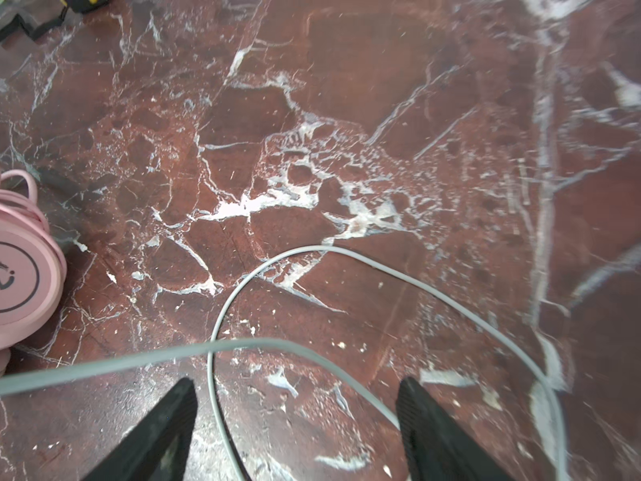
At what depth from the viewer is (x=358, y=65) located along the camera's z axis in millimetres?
268

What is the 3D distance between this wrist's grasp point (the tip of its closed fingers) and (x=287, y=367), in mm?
117

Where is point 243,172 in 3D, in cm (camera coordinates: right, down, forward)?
(-7.4, -6.0, 25.0)

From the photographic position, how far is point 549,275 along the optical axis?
204 millimetres

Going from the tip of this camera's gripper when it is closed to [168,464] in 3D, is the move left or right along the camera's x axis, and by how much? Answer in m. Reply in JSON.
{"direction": "left", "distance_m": 0.034}

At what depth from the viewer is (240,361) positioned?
207 mm

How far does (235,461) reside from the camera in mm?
189

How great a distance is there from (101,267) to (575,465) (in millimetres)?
375

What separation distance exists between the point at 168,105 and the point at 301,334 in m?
0.268

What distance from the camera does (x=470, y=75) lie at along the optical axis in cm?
25.2

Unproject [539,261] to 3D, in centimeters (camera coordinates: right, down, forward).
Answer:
(15.2, 1.4, 20.7)

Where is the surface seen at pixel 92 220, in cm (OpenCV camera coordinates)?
(-23.4, -1.9, 25.4)

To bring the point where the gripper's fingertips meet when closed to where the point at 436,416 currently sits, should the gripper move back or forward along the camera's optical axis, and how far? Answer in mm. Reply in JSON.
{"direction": "back", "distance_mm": 17}

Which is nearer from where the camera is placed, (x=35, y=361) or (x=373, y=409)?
(x=373, y=409)

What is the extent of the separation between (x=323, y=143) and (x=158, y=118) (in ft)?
0.616

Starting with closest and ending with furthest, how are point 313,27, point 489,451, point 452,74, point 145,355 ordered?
point 489,451
point 145,355
point 452,74
point 313,27

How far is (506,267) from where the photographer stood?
0.208 meters

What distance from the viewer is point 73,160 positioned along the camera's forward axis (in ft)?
0.908

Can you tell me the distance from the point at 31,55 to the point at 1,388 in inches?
15.93

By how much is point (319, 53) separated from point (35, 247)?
31.5cm

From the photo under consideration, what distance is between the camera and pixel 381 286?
21.2 centimetres

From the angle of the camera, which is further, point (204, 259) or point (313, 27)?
point (313, 27)

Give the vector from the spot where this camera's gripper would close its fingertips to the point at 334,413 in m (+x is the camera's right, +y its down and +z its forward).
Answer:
(0.019, 0.064, 0.098)

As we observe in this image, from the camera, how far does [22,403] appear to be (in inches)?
8.41

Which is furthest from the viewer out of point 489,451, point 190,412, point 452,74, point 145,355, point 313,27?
point 313,27

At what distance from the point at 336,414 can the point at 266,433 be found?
0.052 metres
